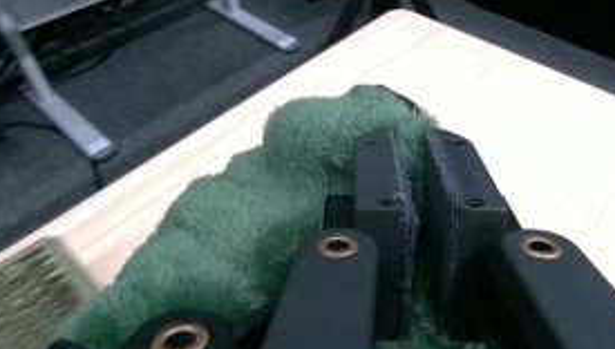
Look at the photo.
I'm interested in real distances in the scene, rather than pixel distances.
Compute the norm of the vector from the spot at pixel x=79, y=72 to the spot at pixel x=39, y=121.

0.27 m

The spot at pixel x=153, y=168 closer than 1 m to the lens? Write 1 for yes and 0 for no.

1

So how far away from us is the spot at pixel x=79, y=72 in this picture?

1.82 m

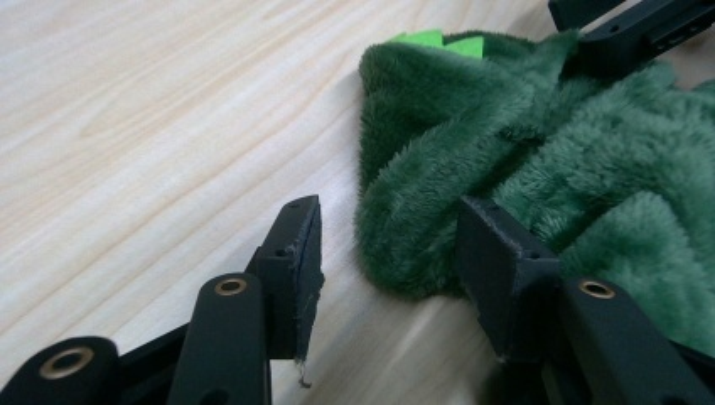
Compute the norm of the vector from the spot at pixel x=43, y=380 to the plush near x=422, y=203.

0.09 m

The plush near x=422, y=203 closer than 0.058 m to the lens? Write 1 for yes and 0 for no.

0

So how far away from us is the spot at pixel x=176, y=250 in this picture?

0.12 m

